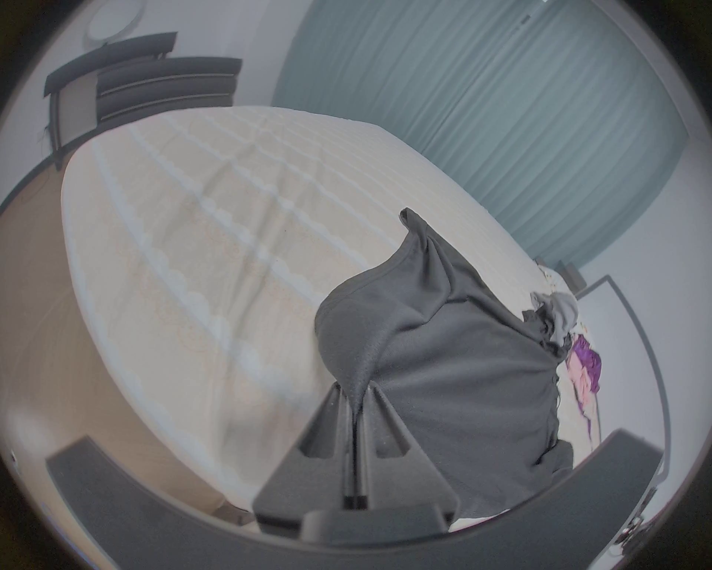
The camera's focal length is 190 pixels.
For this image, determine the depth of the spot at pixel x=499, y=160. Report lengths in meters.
I'd estimate 1.030 m.
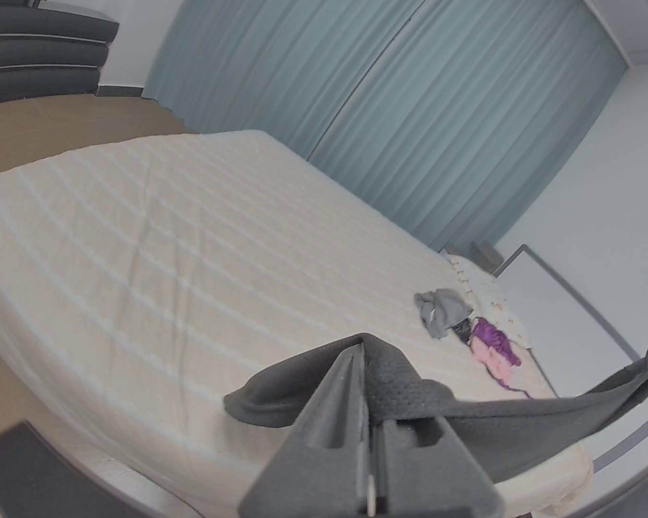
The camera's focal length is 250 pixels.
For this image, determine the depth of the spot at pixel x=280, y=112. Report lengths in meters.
I'd estimate 1.608 m.
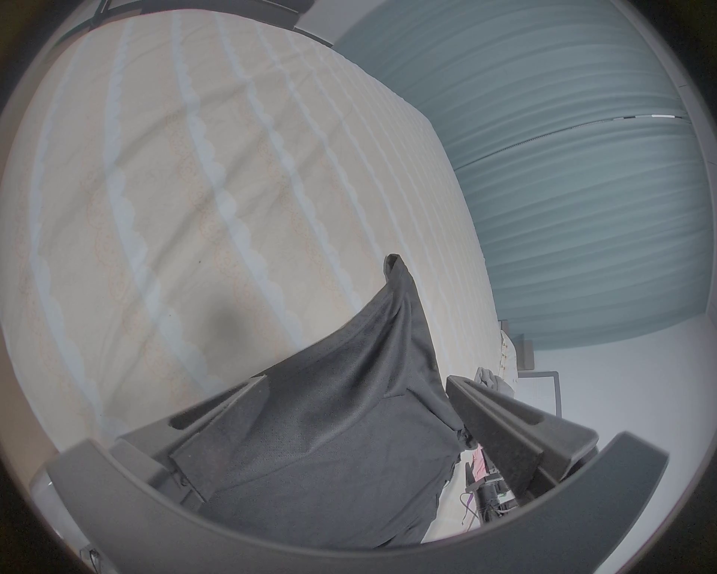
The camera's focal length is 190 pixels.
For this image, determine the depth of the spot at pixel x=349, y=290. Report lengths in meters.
I'd estimate 0.210 m.
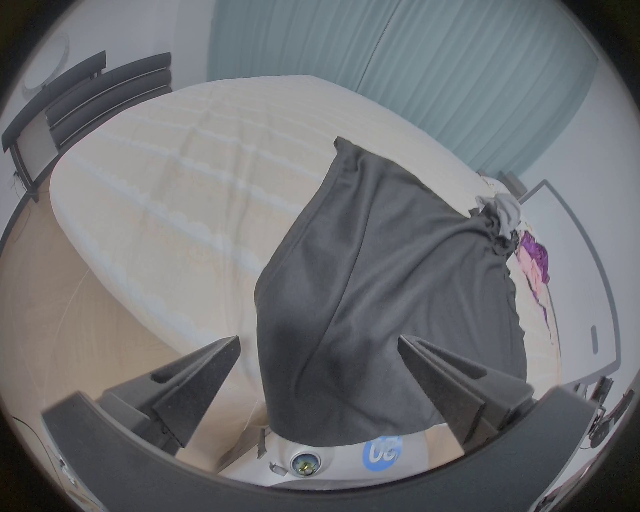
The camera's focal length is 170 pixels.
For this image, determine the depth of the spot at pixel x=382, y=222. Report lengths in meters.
I'd estimate 0.217 m.
